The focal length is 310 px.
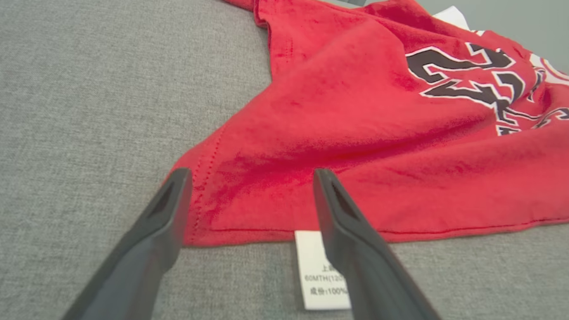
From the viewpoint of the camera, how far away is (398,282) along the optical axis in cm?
6.9

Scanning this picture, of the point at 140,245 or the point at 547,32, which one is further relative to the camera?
the point at 547,32

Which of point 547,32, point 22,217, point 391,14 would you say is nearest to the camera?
point 22,217

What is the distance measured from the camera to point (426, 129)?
0.19 metres

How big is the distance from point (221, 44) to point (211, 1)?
0.236ft

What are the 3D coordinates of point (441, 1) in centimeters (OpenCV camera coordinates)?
(35.2, -35.8, 73.7)

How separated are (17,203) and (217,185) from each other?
80mm

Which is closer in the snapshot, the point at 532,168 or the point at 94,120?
the point at 94,120

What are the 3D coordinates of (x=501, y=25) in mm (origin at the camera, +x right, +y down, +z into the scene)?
(526, -328, 807)

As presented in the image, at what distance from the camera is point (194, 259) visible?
0.389 feet

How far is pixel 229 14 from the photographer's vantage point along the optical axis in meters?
0.25

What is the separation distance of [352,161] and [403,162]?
28 millimetres

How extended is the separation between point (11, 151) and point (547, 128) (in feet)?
1.04

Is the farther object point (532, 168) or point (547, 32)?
point (547, 32)

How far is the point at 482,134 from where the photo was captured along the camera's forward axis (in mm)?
219

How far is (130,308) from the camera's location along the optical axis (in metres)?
0.06

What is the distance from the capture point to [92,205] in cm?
11.6

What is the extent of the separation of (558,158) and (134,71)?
0.920 ft

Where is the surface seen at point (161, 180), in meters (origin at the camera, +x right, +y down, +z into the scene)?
(-0.055, 0.009, 0.134)

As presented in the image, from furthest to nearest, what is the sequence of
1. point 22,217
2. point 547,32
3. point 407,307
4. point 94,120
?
point 547,32 → point 94,120 → point 22,217 → point 407,307

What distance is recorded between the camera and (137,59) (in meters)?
0.18

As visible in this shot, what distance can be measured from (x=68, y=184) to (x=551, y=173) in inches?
11.01

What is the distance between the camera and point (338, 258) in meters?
0.09
